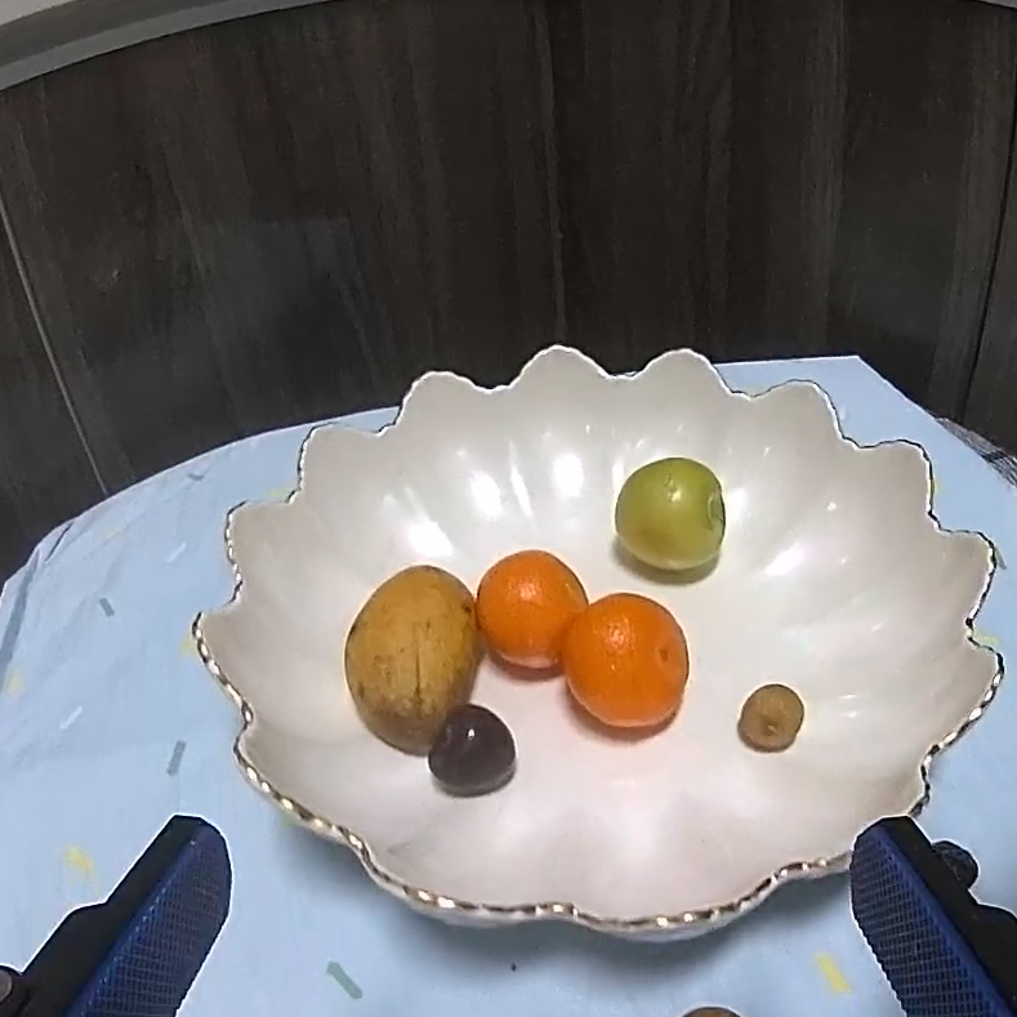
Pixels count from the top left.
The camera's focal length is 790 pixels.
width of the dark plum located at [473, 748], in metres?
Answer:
0.029 m
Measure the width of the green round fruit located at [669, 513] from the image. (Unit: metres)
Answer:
0.047 m
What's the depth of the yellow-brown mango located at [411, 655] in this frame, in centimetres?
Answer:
27.8 cm
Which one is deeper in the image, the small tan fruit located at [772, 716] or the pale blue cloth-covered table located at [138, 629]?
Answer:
The pale blue cloth-covered table
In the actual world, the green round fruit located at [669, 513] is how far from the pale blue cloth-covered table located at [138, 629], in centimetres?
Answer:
25.2 cm
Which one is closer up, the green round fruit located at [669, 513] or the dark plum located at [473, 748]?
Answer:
The dark plum
